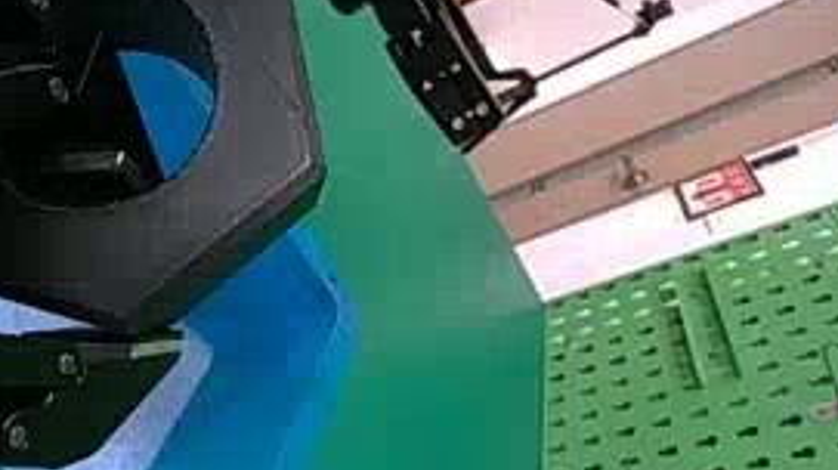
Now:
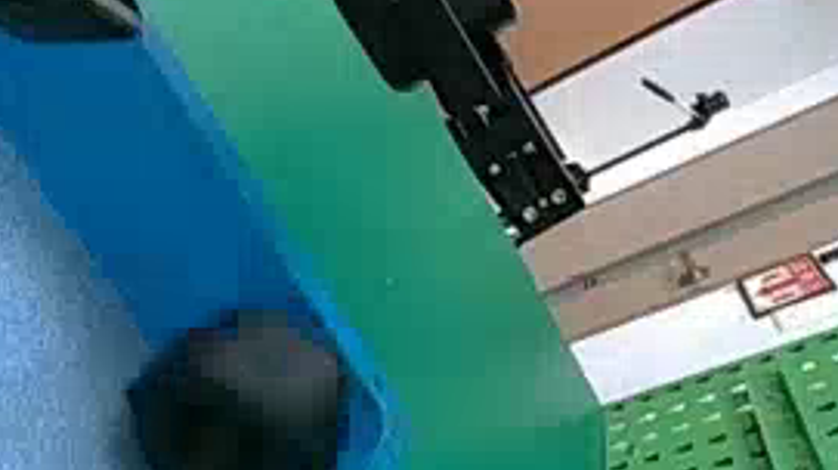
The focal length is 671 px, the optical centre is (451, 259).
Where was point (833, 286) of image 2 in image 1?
[761, 190]
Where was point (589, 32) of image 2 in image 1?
out of view
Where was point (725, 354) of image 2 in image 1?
[658, 254]
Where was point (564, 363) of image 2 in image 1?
[509, 263]
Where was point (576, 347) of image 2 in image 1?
[521, 248]
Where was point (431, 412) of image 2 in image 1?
[381, 308]
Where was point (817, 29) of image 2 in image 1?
out of view
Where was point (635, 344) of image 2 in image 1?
[577, 246]
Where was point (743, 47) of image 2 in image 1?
out of view
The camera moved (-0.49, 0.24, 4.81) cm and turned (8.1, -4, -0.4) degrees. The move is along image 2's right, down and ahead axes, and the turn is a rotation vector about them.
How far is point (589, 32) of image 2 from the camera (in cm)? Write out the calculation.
Match in image 1: out of view, so can't triangulate
Depth ≈ 280.7 cm
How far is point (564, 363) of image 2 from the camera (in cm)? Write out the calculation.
Match in image 1: (509, 263)
Lens distortion: small
With the camera's turn undone = (509, 263) rotated by (-8.1, 4, 0.4) degrees = (557, 360)
Shift in x = 557 - 564 = -7 px, too small to triangulate
Depth ≈ 113.1 cm
